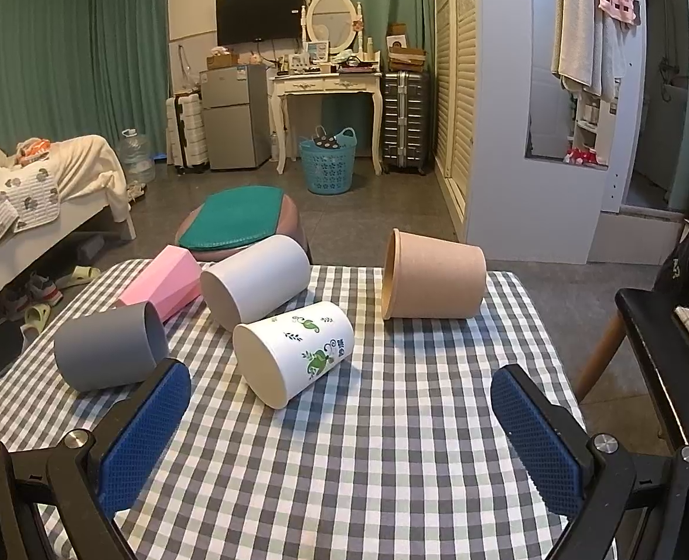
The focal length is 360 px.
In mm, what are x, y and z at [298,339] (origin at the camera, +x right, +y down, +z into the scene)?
(-33, 43, 260)

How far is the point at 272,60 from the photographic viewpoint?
95.45 inches

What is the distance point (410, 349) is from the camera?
32.5 centimetres

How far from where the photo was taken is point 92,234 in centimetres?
159.6

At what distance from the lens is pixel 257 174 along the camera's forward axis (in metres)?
2.520

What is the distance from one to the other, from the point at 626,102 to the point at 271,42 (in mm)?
2471

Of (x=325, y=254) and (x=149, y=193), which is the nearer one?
(x=325, y=254)

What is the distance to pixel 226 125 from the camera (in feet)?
7.935

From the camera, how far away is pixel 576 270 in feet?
4.416

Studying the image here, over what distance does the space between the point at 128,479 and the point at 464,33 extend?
1.863 m

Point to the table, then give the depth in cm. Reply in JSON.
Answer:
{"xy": [343, 510], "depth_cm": 19.9}

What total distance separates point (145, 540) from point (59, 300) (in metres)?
1.519

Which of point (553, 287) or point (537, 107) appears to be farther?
point (553, 287)

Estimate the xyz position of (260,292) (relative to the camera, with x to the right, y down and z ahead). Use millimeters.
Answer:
(-79, 12, 334)

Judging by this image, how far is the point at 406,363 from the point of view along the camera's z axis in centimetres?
31.1

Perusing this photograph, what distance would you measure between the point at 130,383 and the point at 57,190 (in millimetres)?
1349

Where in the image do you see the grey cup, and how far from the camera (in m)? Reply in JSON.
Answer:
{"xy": [109, 355], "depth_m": 0.252}

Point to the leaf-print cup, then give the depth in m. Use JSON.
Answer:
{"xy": [296, 360], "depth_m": 0.251}

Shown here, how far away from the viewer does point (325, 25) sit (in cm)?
217.4

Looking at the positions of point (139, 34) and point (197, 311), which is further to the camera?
point (139, 34)
